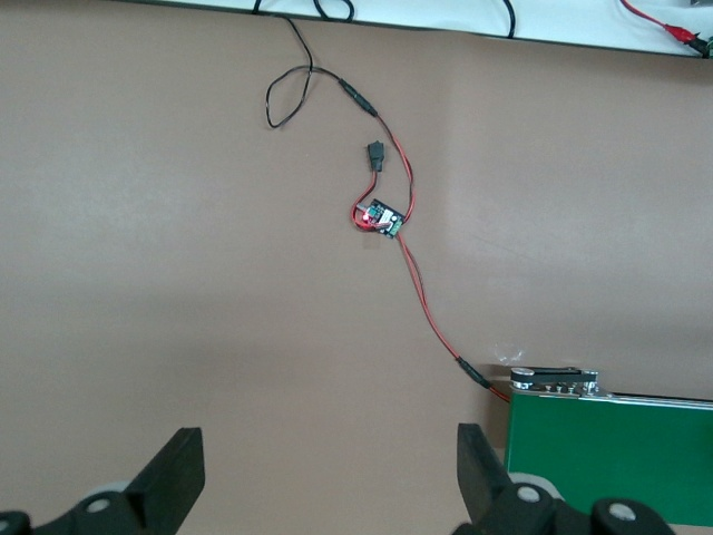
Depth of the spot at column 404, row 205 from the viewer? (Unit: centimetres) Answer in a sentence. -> Seen from the camera, the spot at column 404, row 205 lies at a depth of 58.3 centimetres.
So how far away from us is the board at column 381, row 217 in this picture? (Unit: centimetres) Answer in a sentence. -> The range from the camera to the board at column 381, row 217 is 57.4 centimetres.
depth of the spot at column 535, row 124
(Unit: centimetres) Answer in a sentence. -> The spot at column 535, row 124 has a depth from the camera of 58.0 centimetres.
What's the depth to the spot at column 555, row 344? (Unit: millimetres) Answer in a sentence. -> The camera sees the spot at column 555, row 344 at a depth of 594 millimetres.
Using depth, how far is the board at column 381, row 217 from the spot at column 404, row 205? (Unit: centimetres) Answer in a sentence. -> The Euclidean distance from the board at column 381, row 217 to the spot at column 404, row 205 measures 3.8 centimetres.
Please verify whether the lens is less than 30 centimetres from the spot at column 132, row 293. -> nope
